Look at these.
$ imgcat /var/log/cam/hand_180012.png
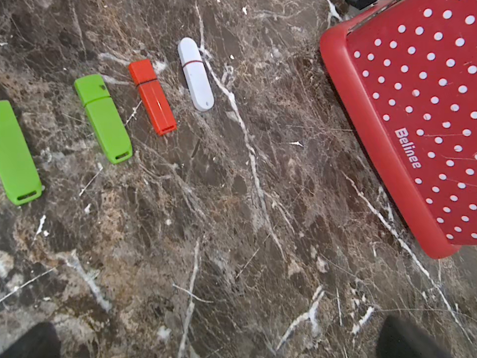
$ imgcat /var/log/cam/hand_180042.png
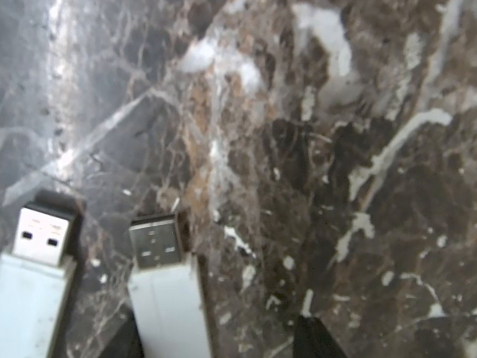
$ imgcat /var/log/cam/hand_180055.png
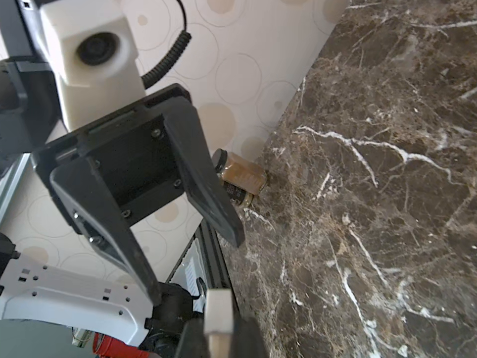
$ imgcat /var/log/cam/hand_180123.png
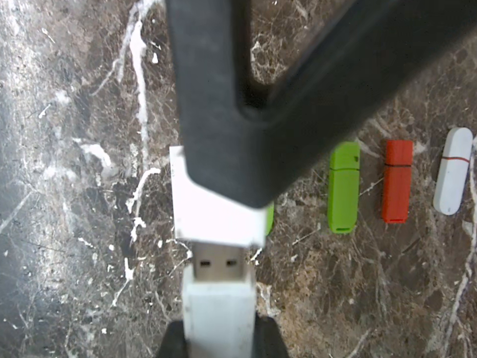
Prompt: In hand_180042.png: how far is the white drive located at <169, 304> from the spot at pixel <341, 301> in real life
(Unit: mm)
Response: Approximately 51 mm.

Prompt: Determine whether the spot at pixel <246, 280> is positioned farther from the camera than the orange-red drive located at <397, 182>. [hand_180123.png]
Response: No.

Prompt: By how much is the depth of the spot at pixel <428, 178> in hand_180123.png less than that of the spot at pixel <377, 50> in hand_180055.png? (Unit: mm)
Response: 248 mm.

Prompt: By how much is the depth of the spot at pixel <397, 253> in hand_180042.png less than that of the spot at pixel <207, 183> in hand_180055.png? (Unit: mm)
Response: 77 mm.

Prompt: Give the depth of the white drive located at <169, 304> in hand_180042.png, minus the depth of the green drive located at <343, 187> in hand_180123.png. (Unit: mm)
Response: -142 mm.

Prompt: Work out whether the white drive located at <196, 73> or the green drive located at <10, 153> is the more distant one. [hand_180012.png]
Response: The white drive.

